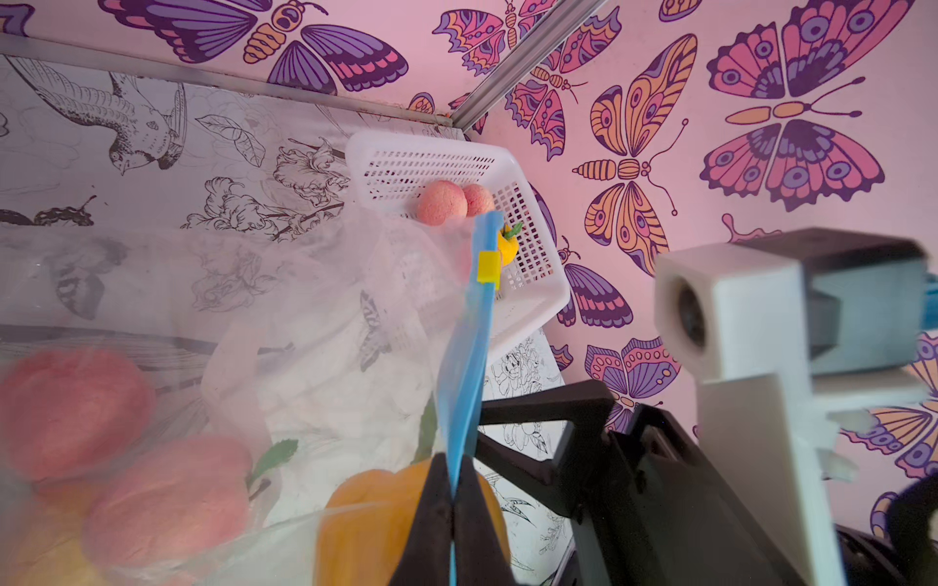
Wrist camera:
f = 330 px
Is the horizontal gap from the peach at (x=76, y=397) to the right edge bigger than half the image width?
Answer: yes
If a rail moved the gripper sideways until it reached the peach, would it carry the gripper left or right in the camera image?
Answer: left
